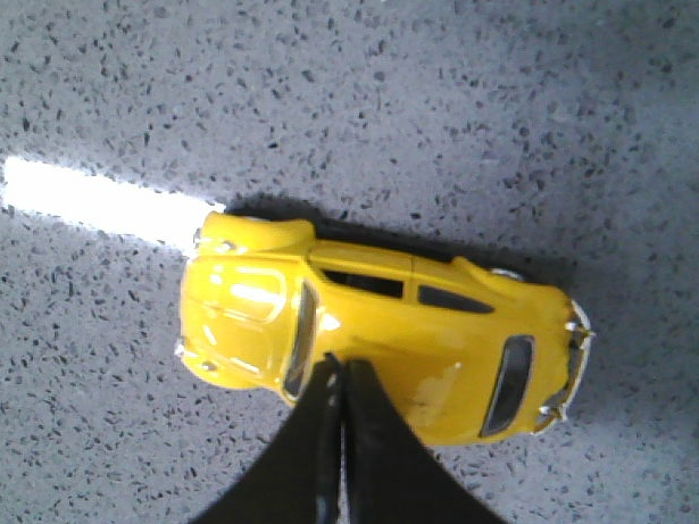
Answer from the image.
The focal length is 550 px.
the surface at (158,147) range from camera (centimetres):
16
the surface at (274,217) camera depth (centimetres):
16
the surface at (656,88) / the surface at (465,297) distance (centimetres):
7
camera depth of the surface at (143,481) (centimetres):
18
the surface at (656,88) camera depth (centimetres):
14
